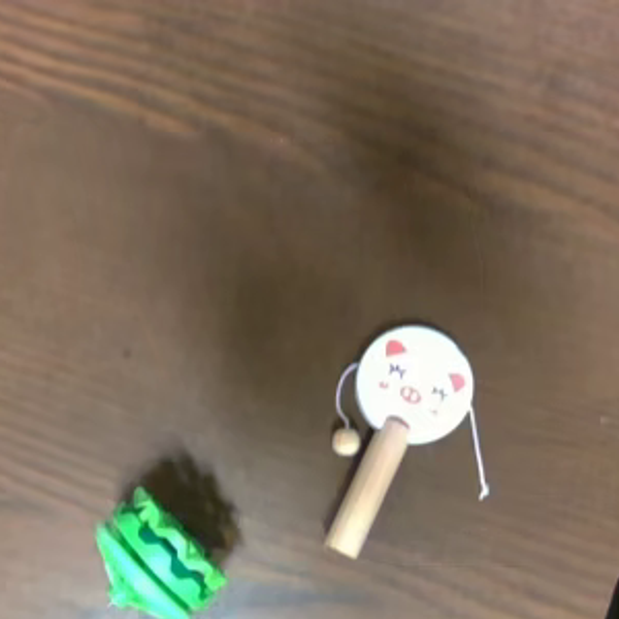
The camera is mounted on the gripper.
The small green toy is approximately 4.7 centimeters in width.
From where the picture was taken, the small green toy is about 24.0 centimeters away.
